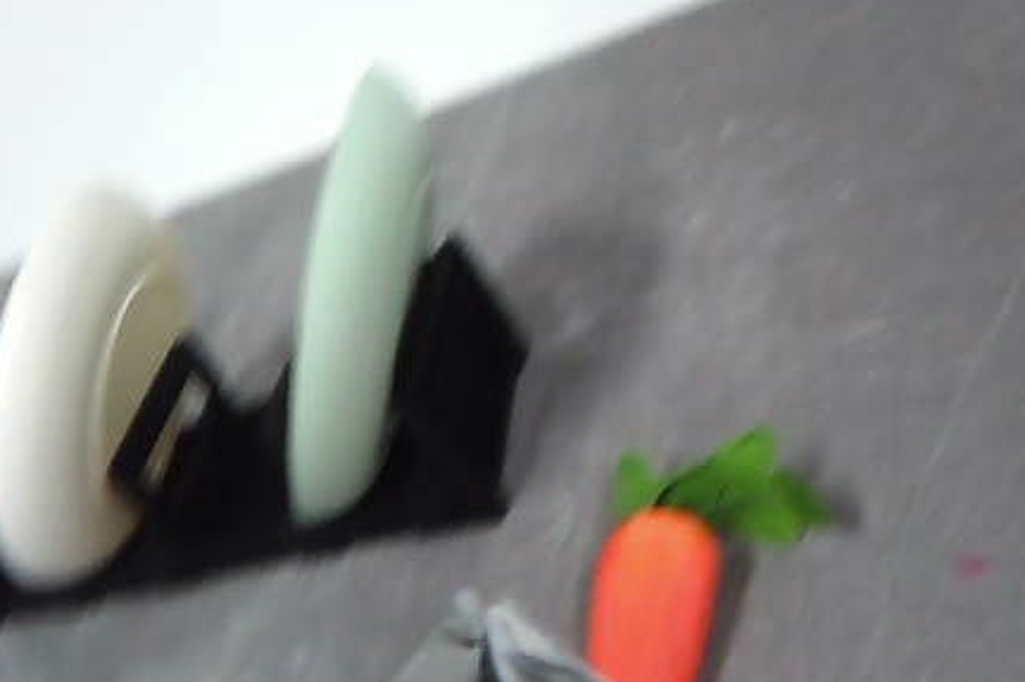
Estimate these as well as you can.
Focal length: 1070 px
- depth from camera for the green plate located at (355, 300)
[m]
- That's 0.374 meters.
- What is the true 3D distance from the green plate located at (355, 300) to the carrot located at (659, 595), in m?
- They're about 0.145 meters apart.
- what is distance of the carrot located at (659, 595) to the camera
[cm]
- It's 35.4 centimeters away.
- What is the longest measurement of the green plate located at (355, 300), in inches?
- Looks like 6.9 inches.
